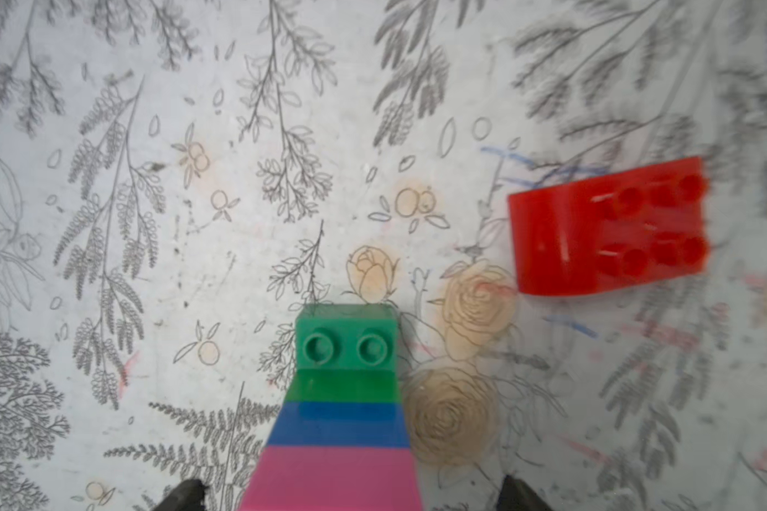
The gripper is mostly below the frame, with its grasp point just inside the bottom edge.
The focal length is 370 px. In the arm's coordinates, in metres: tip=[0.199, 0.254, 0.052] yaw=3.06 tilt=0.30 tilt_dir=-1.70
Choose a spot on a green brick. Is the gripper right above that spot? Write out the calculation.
Green brick: at (346, 347)
Where the gripper would land: (351, 412)
Offset right in the image ≈ -0.002 m
Offset up in the image ≈ 0.031 m
Image right, in the arm's axes = (cos(yaw), sin(yaw)) = (cos(3.06), sin(3.06)) = (-0.997, 0.082)
Image up, in the arm's axes = (-sin(yaw), cos(yaw)) = (-0.082, -0.997)
Move = offset right · image right + offset up · image up = -0.002 · (-0.997, 0.082) + 0.031 · (-0.082, -0.997) = (-0.001, -0.031) m
Goal = tip + move = (0.199, 0.254) + (-0.001, -0.031) = (0.198, 0.223) m
Distance to move = √((-0.001)² + (-0.031)²) = 0.031 m
Lined up (within 0.02 m)? 0.031 ≥ 0.02, so no
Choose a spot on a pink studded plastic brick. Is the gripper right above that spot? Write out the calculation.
Pink studded plastic brick: at (330, 502)
Where the gripper would land: (351, 412)
Offset right in the image ≈ -0.004 m
Offset up in the image ≈ 0.022 m (as if seen from straight overhead; perspective puts the point's pixel below the landing spot)
Image right, in the arm's axes = (cos(yaw), sin(yaw)) = (cos(3.06), sin(3.06)) = (-0.997, 0.082)
Image up, in the arm's axes = (-sin(yaw), cos(yaw)) = (-0.082, -0.997)
Move = offset right · image right + offset up · image up = -0.004 · (-0.997, 0.082) + 0.022 · (-0.082, -0.997) = (0.002, -0.022) m
Goal = tip + move = (0.199, 0.254) + (0.002, -0.022) = (0.201, 0.232) m
Distance to move = √(0.002² + (-0.022)²) = 0.022 m
Lined up (within 0.02 m)? 0.022 ≥ 0.02, so no
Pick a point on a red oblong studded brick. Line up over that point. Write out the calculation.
Red oblong studded brick: at (609, 228)
Where the gripper would land: (351, 412)
Offset right in the image ≈ 0.074 m
Offset up in the image ≈ 0.064 m
Image right, in the arm's axes = (cos(yaw), sin(yaw)) = (cos(3.06), sin(3.06)) = (-0.997, 0.082)
Image up, in the arm's axes = (-sin(yaw), cos(yaw)) = (-0.082, -0.997)
Move = offset right · image right + offset up · image up = 0.074 · (-0.997, 0.082) + 0.064 · (-0.082, -0.997) = (-0.079, -0.058) m
Goal = tip + move = (0.199, 0.254) + (-0.079, -0.058) = (0.120, 0.196) m
Distance to move = √((-0.079)² + (-0.058)²) = 0.098 m
Lined up before moving (within 0.02 m)? 0.098 ≥ 0.02, so no
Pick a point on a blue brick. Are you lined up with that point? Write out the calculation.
Blue brick: at (343, 425)
Where the gripper would land: (351, 412)
Offset right in the image ≈ -0.002 m
Offset up in the image ≈ 0.022 m (as if seen from straight overhead; perspective puts the point's pixel below the landing spot)
Image right, in the arm's axes = (cos(yaw), sin(yaw)) = (cos(3.06), sin(3.06)) = (-0.997, 0.082)
Image up, in the arm's axes = (-sin(yaw), cos(yaw)) = (-0.082, -0.997)
Move = offset right · image right + offset up · image up = -0.002 · (-0.997, 0.082) + 0.022 · (-0.082, -0.997) = (0.000, -0.022) m
Goal = tip + move = (0.199, 0.254) + (0.000, -0.022) = (0.199, 0.232) m
Distance to move = √(0.000² + (-0.022)²) = 0.022 m
Lined up (within 0.02 m)? 0.022 ≥ 0.02, so no
